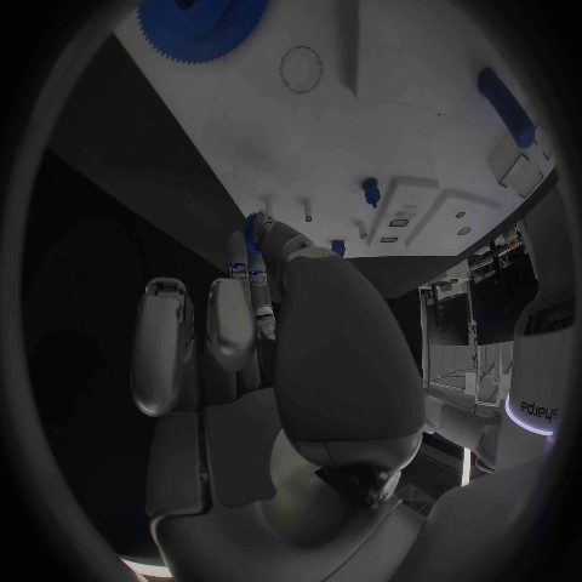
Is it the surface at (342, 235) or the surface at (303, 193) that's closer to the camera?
surface at (303, 193)
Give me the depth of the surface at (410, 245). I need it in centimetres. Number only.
20.2
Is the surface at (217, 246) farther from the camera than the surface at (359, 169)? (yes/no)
Yes.
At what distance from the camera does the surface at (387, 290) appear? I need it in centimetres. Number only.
50.7
